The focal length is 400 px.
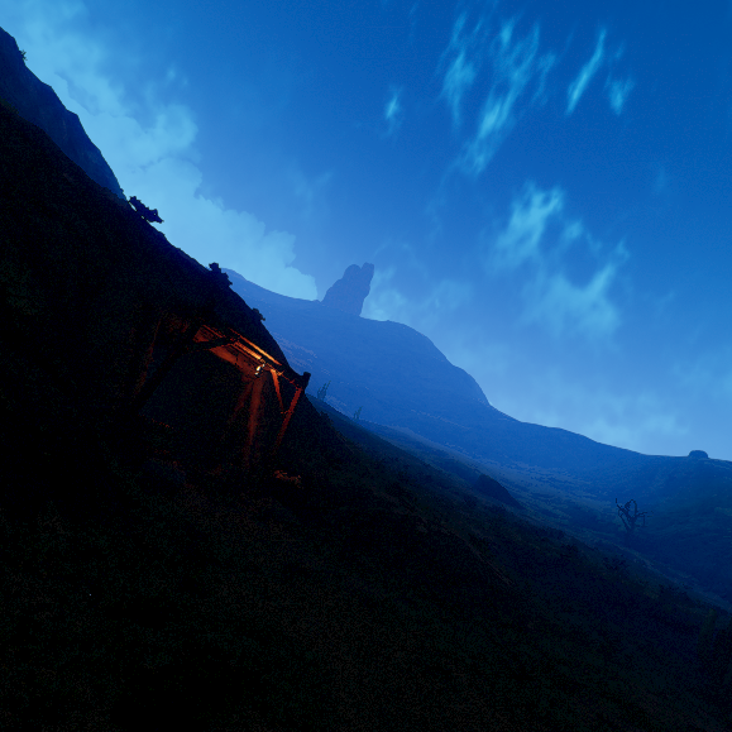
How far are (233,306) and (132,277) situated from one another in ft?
18.9

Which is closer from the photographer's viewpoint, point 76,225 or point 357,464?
point 76,225

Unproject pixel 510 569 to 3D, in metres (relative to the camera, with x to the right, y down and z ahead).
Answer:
(7.11, 10.15, 19.94)

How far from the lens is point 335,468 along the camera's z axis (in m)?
16.8

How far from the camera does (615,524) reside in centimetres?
5961

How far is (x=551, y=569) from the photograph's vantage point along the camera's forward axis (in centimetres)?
2211

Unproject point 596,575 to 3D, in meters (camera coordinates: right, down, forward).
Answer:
(13.05, 12.01, 23.00)

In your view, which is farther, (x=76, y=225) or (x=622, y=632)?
(x=622, y=632)

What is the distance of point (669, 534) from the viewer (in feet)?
178

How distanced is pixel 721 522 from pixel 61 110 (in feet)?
287

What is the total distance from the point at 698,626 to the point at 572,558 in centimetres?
614

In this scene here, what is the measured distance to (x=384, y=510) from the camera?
14.3m

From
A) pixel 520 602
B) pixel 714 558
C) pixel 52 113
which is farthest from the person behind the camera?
pixel 714 558

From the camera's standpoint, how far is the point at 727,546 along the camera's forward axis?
46996 mm

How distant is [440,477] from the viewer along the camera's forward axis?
150ft

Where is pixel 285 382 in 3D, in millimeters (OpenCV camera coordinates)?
(-3834, 809, 18817)

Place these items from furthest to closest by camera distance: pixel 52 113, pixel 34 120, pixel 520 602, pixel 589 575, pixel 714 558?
pixel 714 558 > pixel 52 113 > pixel 34 120 > pixel 589 575 > pixel 520 602

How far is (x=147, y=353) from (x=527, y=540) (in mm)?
23298

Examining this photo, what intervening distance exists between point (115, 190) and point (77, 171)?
38.0 metres

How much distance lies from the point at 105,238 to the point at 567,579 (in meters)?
26.1

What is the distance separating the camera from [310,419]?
63.8ft

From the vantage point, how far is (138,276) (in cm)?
1265

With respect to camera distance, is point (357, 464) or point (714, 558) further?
point (714, 558)
